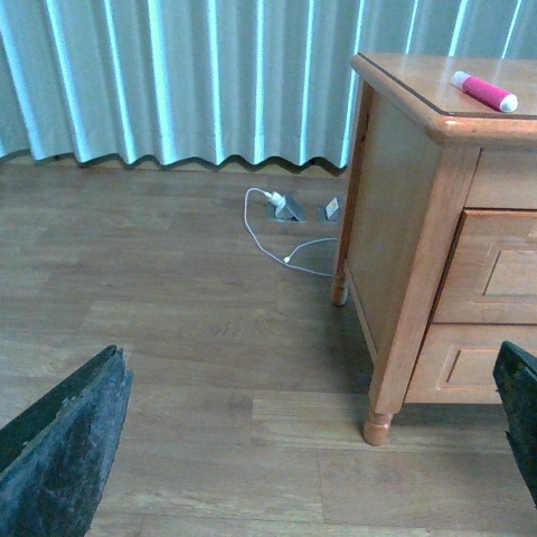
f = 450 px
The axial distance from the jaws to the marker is 37.4 cm.
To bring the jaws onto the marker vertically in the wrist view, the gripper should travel 0.7 cm up.
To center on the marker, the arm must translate right.
